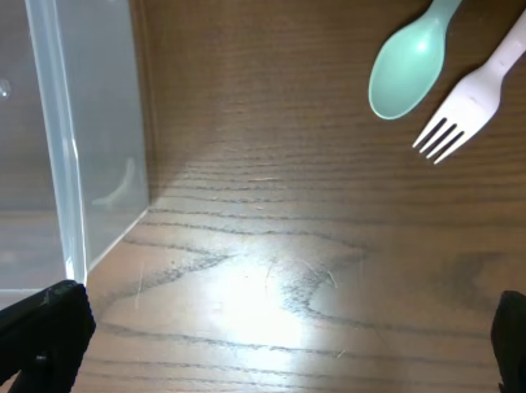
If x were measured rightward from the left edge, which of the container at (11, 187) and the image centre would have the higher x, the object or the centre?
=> the centre
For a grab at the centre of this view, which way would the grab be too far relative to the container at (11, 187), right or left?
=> right
